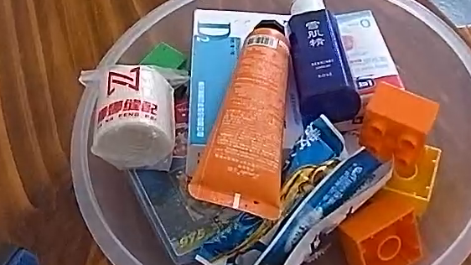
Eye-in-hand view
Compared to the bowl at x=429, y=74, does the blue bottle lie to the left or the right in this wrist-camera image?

Left

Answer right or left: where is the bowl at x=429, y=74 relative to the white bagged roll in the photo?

Right

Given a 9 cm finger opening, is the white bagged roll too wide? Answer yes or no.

No

